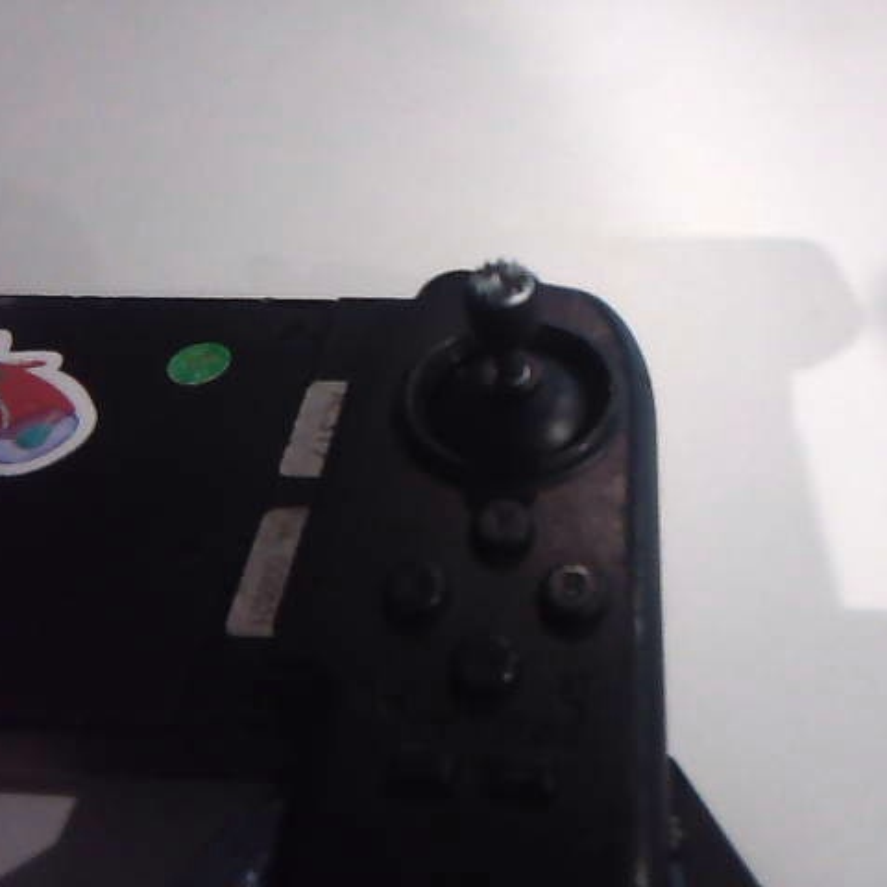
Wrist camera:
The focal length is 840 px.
the cartoon sticker L/R of the fingertips: left
the cartoon sticker axial distance ahead of gripper: 5.2 centimetres
